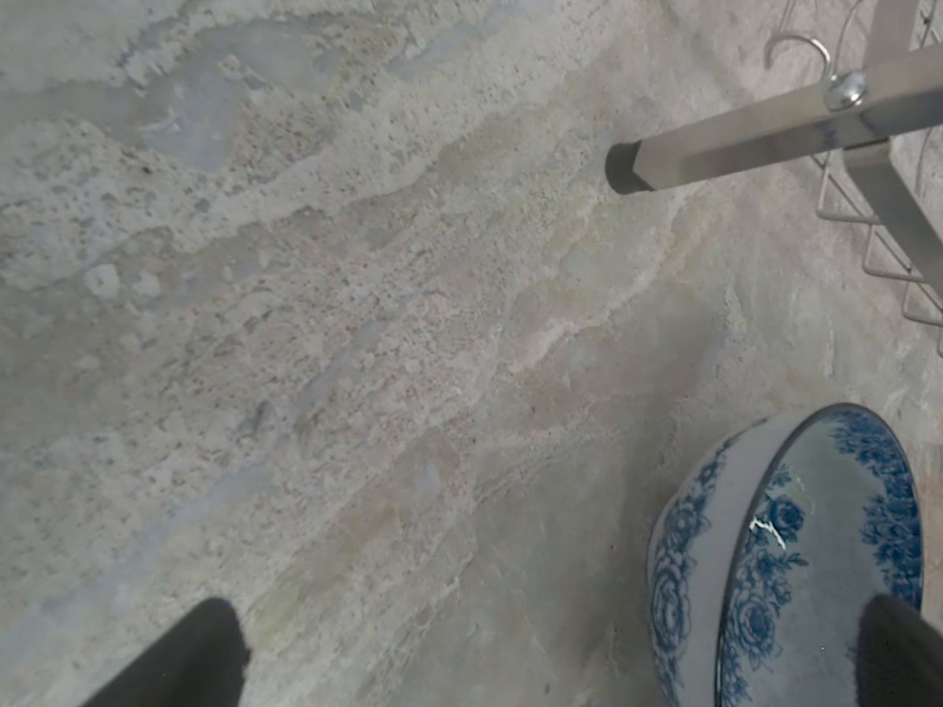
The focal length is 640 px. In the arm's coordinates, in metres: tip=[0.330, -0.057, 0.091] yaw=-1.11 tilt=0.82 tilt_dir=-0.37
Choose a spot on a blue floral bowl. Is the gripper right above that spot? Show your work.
Blue floral bowl: at (790, 521)
Where the gripper would land: (352, 494)
Offset right in the picture ≈ 0.155 m
Offset up in the picture ≈ -0.032 m
Picture right, in the arm's axes = (cos(yaw), sin(yaw)) = (cos(-1.11), sin(-1.11)) = (0.445, -0.896)
Picture up, in the arm's axes = (-sin(yaw), cos(yaw)) = (0.896, 0.445)
Move = offset right × picture right + offset up × picture up = 0.155 × (0.445, -0.896) + (-0.032) × (0.896, 0.445) = (0.040, -0.153) m
Target = tip + move = (0.330, -0.057) + (0.040, -0.153) = (0.370, -0.210) m
Length of the move = √(0.040² + (-0.153)²) = 0.158 m
Lined up (within 0.02 m)? 0.158 ≥ 0.02, so no
